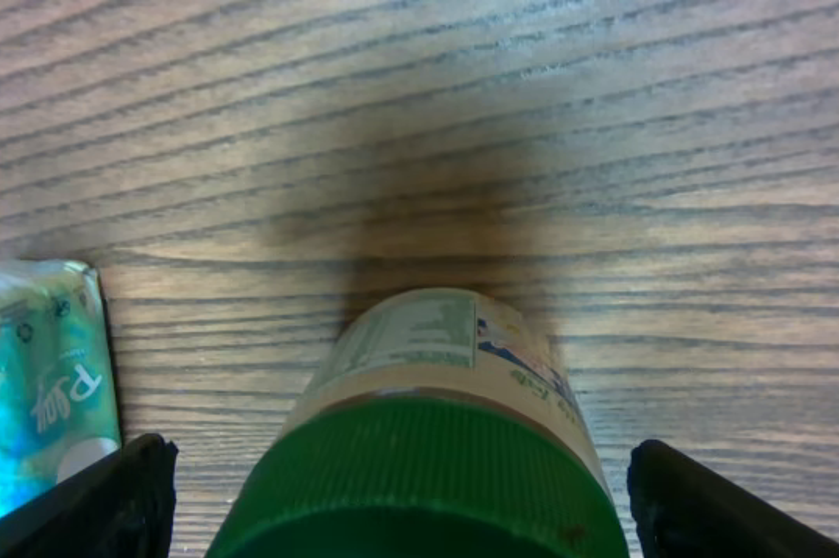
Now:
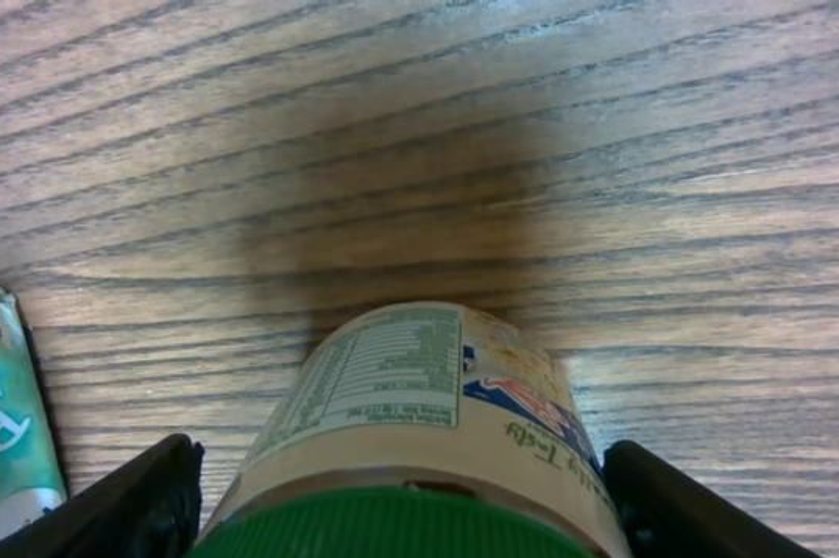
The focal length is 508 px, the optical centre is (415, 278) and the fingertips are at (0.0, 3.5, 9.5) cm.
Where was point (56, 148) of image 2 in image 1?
[146, 148]
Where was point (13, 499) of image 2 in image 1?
[84, 443]
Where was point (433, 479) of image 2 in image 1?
[457, 395]
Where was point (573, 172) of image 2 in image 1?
[572, 185]
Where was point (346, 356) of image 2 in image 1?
[383, 323]
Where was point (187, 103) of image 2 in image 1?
[258, 116]
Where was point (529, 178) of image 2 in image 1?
[535, 189]
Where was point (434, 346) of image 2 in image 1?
[454, 317]
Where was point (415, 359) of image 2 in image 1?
[439, 324]
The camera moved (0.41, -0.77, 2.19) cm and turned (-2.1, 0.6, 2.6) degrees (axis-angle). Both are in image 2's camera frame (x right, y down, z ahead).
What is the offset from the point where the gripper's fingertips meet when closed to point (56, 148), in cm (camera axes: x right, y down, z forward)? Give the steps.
Match in image 1: (146, 148)
Lens distortion: small
With the camera's turn undone = (146, 148) rotated by (2.1, -0.6, -2.6) degrees = (130, 140)
Shift in x = 130 - 56 = 74 px
Pixels from centre = 130 - 415 = -285 px
Depth = (focal length * move right - pixels from centre * move ahead) / shift = (508 * 0.41 - (-285) * 2.19) / 74 = (208.28 - (-624.15)) / 74 = 832.43 / 74 = 11.2 cm
Right of the camera = (x - centre x) * depth / focal length = (56 - 415) * 11.2 / 508 = -7.9 cm
Down from the camera = (y - centre y) * depth / focal length = (148 - 278) * 11.2 / 508 = -2.9 cm
Offset = (right, down, depth) - fingertips = (-7.9, -2.9, 11.2) - (0.0, 3.5, 9.5) = (-7.9, -6.4, 1.7) cm
Between the fingers? no
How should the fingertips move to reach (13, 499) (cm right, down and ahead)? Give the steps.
Match in image 1: (84, 443)
Lens distortion: small
With the camera's turn undone = (84, 443) rotated by (2.1, -0.6, -2.6) degrees = (88, 439)
Shift in x = 88 - 13 = 75 px
Pixels from centre = 88 - 415 = -327 px
Depth = (focal length * move right - pixels from centre * move ahead) / shift = (508 * 0.41 - (-327) * 2.19) / 75 = (208.28 - (-716.13)) / 75 = 924.41 / 75 = 12.3 cm
Right of the camera ≈ -9.9 cm
Down from the camera ≈ 5.4 cm
Offset = (right, down, depth) - fingertips = (-9.9, 5.4, 12.3) - (0.0, 3.5, 9.5) = (-9.9, 1.9, 2.8) cm
Between the fingers? no
